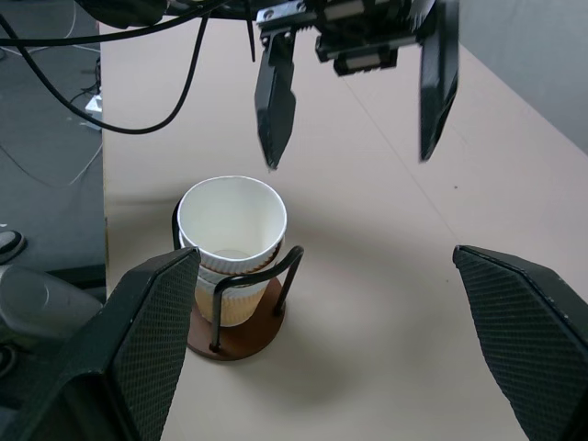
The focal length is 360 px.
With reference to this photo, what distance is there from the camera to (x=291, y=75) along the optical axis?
8.49 inches

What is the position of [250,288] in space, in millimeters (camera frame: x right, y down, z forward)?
(-27, 46, 252)

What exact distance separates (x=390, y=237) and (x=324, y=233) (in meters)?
0.079

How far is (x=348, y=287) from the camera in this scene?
36.9 centimetres

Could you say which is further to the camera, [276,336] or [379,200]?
[379,200]

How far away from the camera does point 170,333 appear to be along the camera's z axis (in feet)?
0.261

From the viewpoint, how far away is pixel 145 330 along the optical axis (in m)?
0.067

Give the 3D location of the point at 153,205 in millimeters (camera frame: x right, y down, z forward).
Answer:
(-146, -18, 390)

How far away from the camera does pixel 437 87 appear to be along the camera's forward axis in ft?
0.516

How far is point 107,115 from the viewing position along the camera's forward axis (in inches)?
18.28

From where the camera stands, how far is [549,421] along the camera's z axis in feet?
0.222

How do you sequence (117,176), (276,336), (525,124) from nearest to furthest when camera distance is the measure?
1. (276,336)
2. (117,176)
3. (525,124)

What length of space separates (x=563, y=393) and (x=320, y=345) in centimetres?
27.6

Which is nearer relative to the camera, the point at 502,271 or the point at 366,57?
the point at 502,271

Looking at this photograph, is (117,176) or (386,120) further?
(386,120)

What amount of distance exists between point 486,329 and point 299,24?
7.07 inches

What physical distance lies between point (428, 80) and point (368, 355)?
247 millimetres

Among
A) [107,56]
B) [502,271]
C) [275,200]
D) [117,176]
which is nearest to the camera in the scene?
[502,271]

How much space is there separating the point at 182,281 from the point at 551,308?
78 millimetres

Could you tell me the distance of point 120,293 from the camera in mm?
71

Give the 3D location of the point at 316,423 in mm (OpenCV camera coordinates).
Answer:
(21, 159, 287)

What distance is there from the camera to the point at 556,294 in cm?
7.0

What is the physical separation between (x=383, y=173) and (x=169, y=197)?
0.276 meters
